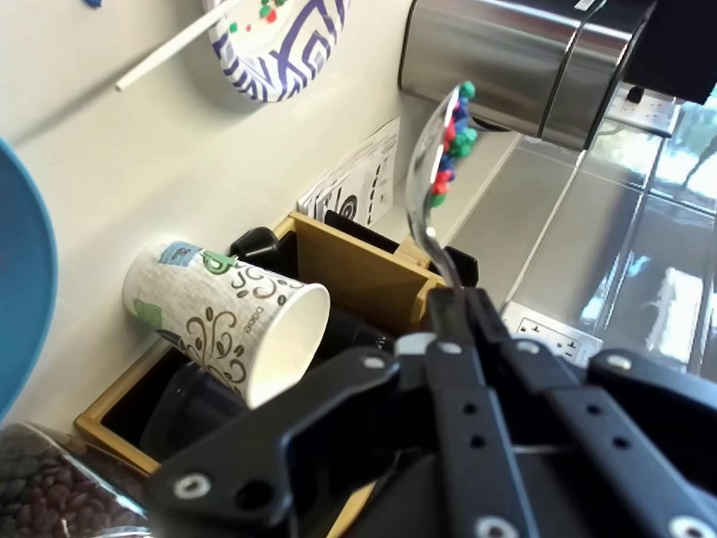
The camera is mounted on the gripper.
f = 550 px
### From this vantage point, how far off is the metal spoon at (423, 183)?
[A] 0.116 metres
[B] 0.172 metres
[B] 0.172 metres

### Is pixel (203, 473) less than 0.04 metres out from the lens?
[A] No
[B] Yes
[A] No

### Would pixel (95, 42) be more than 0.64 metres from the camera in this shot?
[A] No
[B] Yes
[A] No

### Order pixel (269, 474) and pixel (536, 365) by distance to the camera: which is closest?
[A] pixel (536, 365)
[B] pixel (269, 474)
[B] pixel (269, 474)

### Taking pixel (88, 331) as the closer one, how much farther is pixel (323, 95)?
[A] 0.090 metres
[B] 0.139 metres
[B] 0.139 metres

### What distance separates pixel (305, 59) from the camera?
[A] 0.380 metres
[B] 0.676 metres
[A] 0.380 metres

